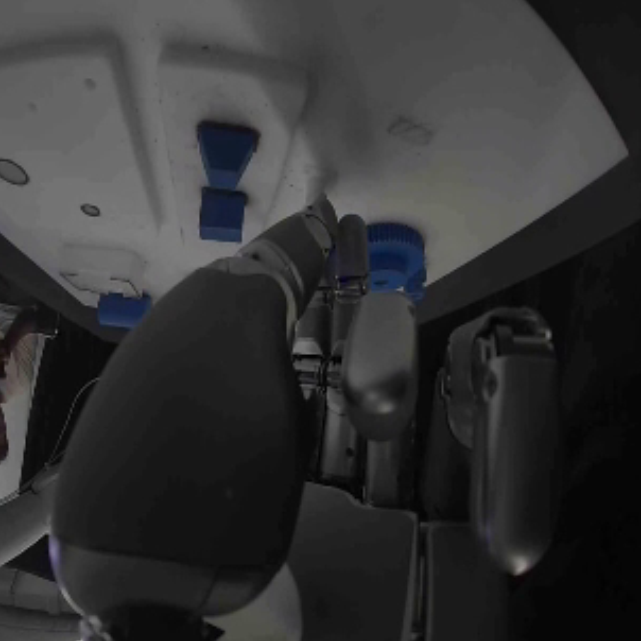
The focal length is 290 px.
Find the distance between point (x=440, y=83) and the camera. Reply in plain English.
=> Looking through the camera, point (x=440, y=83) is about 9 centimetres away.
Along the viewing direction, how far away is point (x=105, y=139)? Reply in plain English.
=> In this image, the depth of point (x=105, y=139) is roughly 9 centimetres.
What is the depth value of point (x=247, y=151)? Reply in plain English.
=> Looking through the camera, point (x=247, y=151) is about 10 centimetres away.
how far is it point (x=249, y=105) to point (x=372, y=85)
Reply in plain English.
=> The distance separating point (x=249, y=105) and point (x=372, y=85) is roughly 5 centimetres.
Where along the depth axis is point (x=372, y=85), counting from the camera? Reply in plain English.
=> The estimated depth of point (x=372, y=85) from the camera is 9 centimetres.
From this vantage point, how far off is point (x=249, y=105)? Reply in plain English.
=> From the lens, point (x=249, y=105) is about 9 centimetres away.
